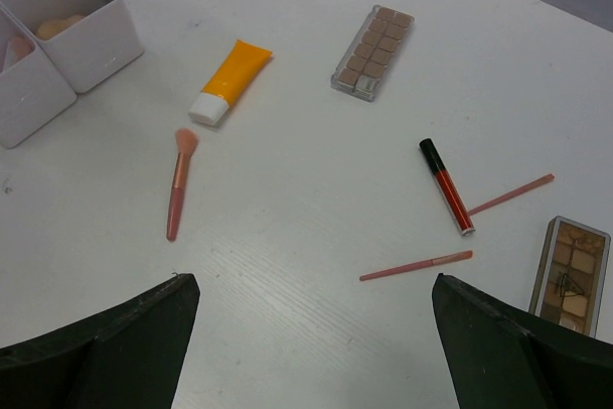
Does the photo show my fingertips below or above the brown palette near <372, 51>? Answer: The fingertips appear below the brown palette near <372, 51> in the photo.
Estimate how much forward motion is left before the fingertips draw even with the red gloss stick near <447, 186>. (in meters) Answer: Something like 0.195 m.
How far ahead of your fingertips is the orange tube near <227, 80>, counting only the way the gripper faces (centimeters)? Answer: 30.6 cm along the approach axis.
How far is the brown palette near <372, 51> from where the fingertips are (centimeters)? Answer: I'd put it at 36.8 cm.
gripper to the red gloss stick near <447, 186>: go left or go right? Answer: From what I can see, right.
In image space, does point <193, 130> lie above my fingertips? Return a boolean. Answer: True.
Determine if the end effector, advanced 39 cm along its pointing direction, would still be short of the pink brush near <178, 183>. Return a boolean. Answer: false
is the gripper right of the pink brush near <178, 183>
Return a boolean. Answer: true
